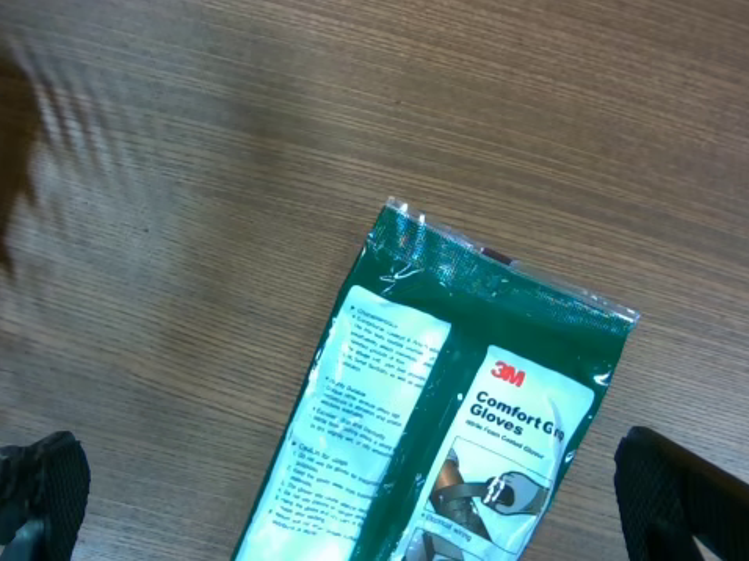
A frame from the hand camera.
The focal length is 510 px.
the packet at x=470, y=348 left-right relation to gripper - right
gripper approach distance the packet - 5.2 inches
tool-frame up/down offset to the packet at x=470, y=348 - 2.5 inches down
